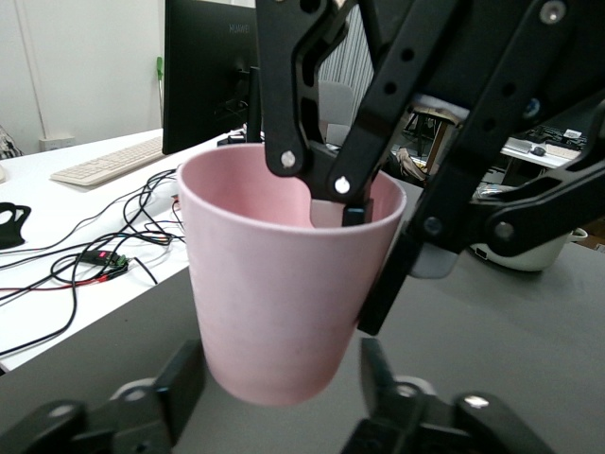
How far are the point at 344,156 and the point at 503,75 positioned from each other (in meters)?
0.050

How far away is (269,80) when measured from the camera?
0.397 ft

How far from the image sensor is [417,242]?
12.8 cm

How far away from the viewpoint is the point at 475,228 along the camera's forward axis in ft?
0.413

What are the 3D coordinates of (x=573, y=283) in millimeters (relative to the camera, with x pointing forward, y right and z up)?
(903, 666, -130)

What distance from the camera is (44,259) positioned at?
68.8 centimetres

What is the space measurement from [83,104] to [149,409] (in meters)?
2.473

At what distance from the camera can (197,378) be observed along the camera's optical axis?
0.489 ft

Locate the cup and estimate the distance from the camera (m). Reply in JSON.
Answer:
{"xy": [284, 292], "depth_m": 0.117}

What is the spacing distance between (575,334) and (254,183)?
0.840m

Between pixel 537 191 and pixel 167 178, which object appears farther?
pixel 167 178

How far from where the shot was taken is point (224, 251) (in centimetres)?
11.3

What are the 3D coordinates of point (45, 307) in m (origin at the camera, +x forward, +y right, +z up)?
(0.595, -0.426, -0.126)

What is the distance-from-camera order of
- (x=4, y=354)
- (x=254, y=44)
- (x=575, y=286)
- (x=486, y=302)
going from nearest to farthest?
(x=4, y=354) < (x=486, y=302) < (x=575, y=286) < (x=254, y=44)

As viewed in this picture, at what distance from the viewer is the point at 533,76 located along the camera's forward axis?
0.100 m

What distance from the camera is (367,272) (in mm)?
124

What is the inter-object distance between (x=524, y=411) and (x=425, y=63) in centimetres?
63.6

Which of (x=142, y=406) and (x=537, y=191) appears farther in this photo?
(x=537, y=191)
